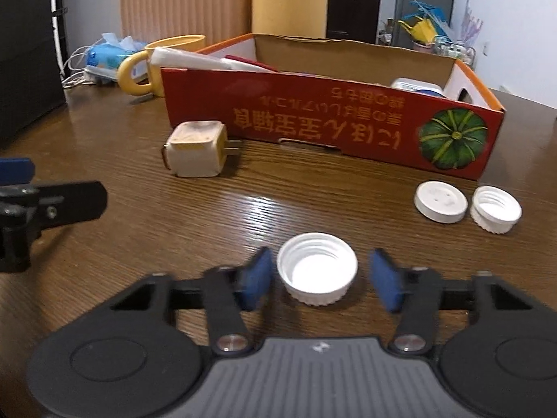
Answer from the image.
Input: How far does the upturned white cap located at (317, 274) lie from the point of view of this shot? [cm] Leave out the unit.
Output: 14.3
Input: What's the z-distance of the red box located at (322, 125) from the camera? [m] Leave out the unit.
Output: 0.261
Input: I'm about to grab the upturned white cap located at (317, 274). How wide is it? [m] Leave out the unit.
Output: 0.039
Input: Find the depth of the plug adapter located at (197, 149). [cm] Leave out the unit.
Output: 22.1
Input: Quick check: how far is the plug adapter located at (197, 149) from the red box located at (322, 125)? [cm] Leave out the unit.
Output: 10.7
